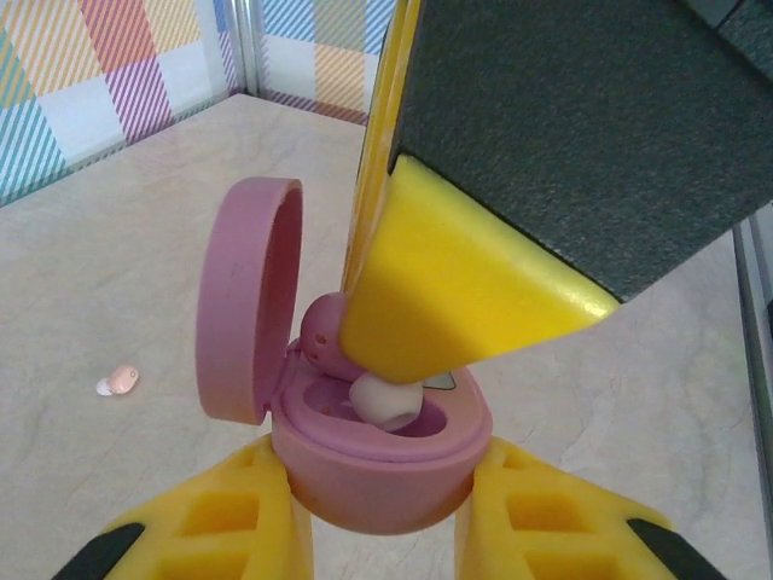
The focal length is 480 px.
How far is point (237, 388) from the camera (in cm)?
6.4
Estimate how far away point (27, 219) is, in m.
0.479
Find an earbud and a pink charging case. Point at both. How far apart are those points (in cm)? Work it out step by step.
Earbud: pixel (388, 405), depth ≈ 8.1 cm
Pink charging case: pixel (368, 480), depth ≈ 6.7 cm
Difference across the image ≈ 0.8 cm
Depth difference = 8.1 - 6.7 = 1.4 cm
Straight-line distance = √(difference across the image² + depth difference²) = √(0.8² + 1.4²) = 1.6 cm
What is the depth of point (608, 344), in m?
0.393
